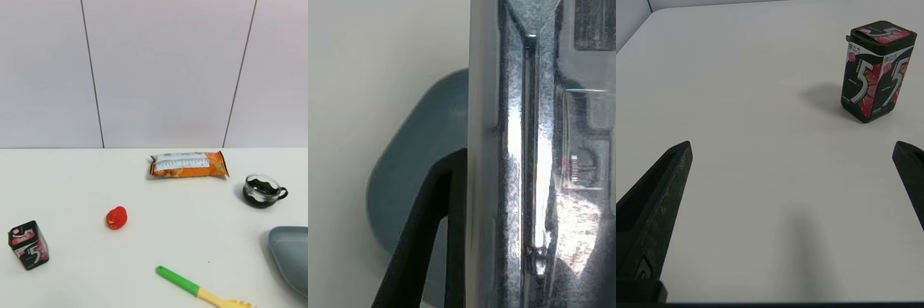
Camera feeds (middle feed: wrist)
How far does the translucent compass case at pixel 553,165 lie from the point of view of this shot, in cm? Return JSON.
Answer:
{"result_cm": 10.5}
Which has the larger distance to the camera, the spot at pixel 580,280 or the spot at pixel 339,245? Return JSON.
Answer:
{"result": "spot at pixel 339,245"}
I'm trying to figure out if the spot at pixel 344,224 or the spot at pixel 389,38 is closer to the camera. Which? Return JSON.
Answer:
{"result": "spot at pixel 344,224"}
